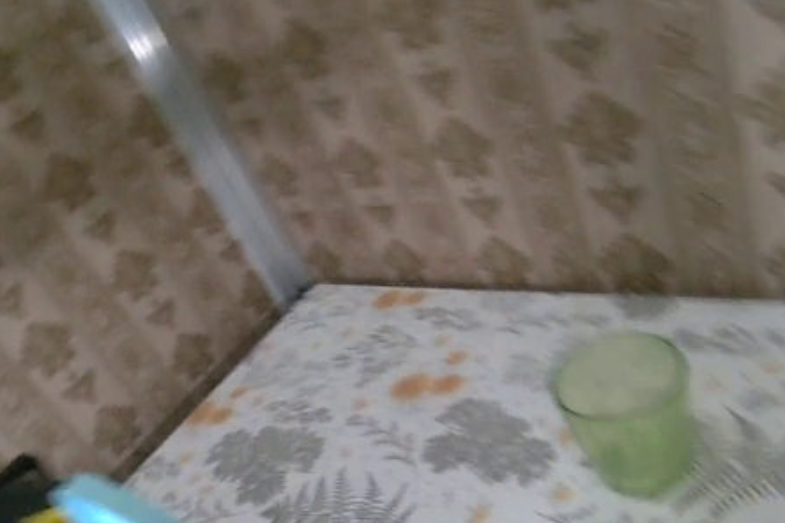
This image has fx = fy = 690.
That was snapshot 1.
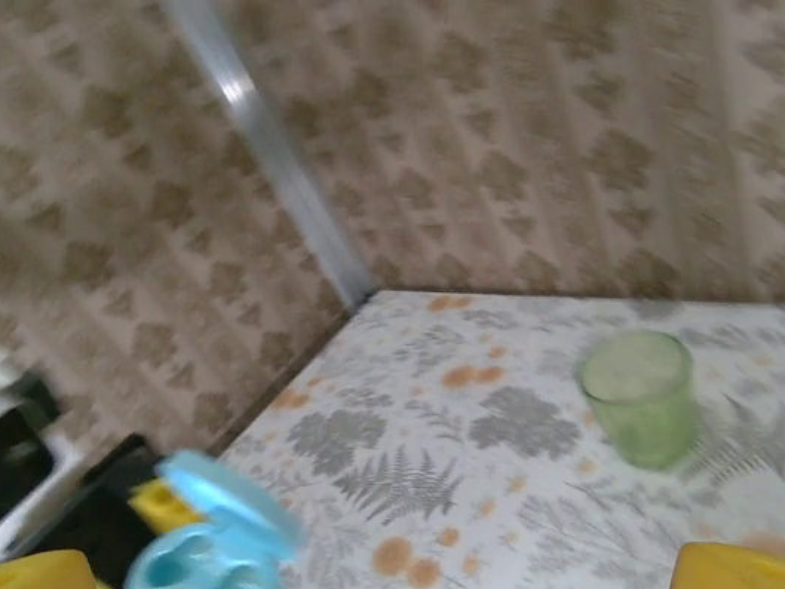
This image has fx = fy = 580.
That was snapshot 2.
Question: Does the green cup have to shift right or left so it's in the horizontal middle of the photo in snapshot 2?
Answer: Left

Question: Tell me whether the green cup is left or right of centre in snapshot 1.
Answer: Right

